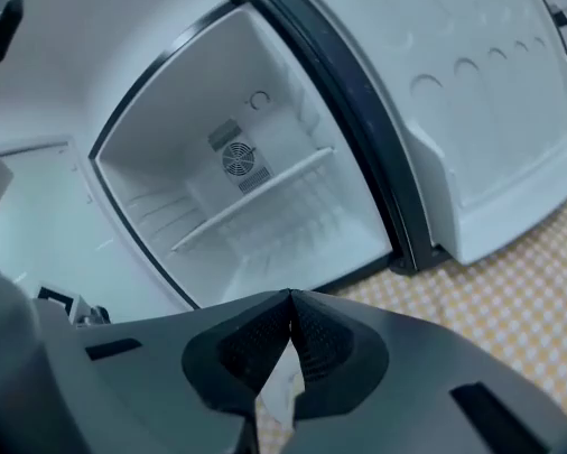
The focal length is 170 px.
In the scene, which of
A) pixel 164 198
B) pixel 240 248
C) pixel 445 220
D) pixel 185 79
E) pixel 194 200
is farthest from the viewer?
pixel 240 248

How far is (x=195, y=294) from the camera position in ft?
1.069

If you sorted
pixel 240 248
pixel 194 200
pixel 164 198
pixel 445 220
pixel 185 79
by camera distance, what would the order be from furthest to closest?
pixel 240 248, pixel 194 200, pixel 164 198, pixel 185 79, pixel 445 220

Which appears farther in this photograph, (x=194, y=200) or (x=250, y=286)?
(x=194, y=200)

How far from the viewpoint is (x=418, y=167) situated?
0.121 m

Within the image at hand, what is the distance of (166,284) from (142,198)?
0.596 feet

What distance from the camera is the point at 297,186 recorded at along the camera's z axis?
0.416 meters

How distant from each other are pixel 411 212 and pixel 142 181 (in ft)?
1.574

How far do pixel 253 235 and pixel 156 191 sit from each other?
0.903ft

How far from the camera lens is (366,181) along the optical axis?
19.8cm

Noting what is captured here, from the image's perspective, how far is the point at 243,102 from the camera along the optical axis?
0.338 metres

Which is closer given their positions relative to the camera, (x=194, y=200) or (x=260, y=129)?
(x=260, y=129)

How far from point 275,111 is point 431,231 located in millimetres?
387

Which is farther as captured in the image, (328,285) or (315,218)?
(315,218)

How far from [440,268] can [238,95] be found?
0.525m

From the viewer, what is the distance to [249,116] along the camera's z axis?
13.86 inches

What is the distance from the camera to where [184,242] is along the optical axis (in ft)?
1.010

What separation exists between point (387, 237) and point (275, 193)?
0.939 ft

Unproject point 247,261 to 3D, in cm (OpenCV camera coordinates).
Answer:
(-10.7, 10.3, 49.6)

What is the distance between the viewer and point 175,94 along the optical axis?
21.5 cm

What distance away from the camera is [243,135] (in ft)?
1.220

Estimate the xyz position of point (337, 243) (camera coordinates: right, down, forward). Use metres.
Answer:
(0.107, 0.034, 0.325)

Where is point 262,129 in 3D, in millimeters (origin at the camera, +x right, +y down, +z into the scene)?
(-52, -231, 364)
